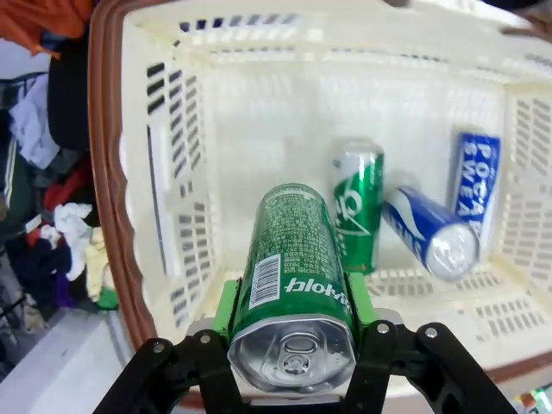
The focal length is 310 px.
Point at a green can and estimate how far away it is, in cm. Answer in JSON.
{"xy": [357, 174], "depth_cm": 29.2}
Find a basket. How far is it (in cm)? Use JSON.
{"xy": [222, 99], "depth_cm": 32.0}
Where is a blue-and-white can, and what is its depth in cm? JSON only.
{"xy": [474, 200], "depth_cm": 29.6}
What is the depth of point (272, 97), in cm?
31.9
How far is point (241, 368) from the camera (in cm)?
10.8
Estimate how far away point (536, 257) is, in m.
0.264
